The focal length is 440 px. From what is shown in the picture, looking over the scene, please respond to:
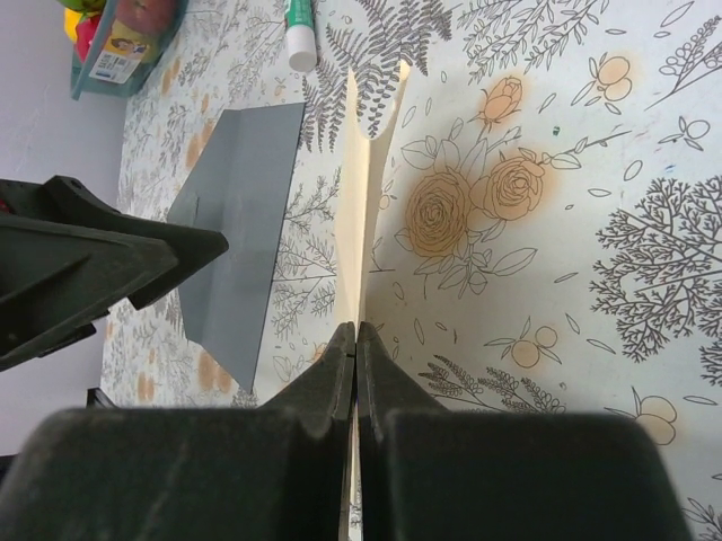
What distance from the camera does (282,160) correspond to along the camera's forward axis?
1.078 feet

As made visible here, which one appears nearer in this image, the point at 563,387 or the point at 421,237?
the point at 563,387

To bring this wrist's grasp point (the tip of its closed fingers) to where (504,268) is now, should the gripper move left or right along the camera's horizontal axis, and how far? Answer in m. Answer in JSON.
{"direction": "right", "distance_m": 0.060}

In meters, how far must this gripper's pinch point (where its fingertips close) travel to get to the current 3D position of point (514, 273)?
0.072

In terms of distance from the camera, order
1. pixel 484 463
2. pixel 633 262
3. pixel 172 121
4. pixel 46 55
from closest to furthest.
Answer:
pixel 484 463 → pixel 633 262 → pixel 172 121 → pixel 46 55

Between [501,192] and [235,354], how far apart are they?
0.260 m

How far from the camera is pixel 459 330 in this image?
19.6 centimetres

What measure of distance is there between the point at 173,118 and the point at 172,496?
0.607 meters

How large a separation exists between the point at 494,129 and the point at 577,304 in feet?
0.271

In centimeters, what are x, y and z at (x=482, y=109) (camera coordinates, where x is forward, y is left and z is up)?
(19.6, -5.4, 7.4)

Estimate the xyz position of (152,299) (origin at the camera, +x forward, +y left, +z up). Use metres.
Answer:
(0.294, 0.139, -0.016)

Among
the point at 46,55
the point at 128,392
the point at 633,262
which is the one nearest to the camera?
the point at 633,262

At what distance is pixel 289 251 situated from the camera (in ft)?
1.022

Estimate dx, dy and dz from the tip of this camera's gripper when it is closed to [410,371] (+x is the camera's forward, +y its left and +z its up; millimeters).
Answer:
(67, -25, -28)

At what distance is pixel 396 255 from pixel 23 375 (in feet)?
2.596

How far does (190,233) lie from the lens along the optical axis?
0.287 meters

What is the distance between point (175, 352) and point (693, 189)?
470 millimetres

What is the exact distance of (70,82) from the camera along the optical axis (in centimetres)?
76.5

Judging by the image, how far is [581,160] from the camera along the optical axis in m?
0.161

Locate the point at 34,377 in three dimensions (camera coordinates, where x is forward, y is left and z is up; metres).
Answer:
(0.743, 0.555, -0.172)

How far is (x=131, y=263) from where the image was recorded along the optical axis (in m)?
0.197

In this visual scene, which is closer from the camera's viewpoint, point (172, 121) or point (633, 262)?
point (633, 262)

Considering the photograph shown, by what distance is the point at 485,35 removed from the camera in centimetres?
19.7

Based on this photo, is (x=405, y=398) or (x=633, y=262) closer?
(x=405, y=398)

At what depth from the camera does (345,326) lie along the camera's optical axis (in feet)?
0.469

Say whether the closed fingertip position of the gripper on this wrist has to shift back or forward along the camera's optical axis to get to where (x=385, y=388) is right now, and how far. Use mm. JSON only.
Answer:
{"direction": "back", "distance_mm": 58}

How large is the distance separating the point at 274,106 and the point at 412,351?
232 mm
